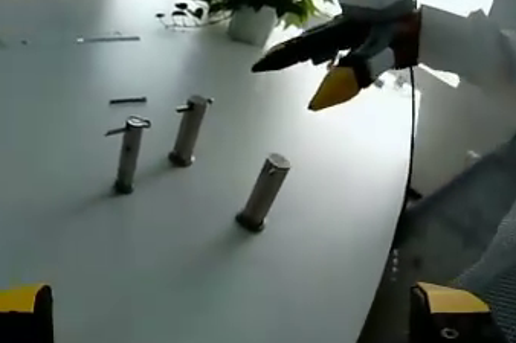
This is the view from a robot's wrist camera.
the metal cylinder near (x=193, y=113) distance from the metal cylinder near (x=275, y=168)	9 cm
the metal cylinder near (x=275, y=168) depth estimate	23 cm
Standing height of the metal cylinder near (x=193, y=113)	7 cm
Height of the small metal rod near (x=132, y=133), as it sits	6 cm
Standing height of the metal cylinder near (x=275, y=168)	7 cm
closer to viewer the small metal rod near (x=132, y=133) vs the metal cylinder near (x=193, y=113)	the small metal rod
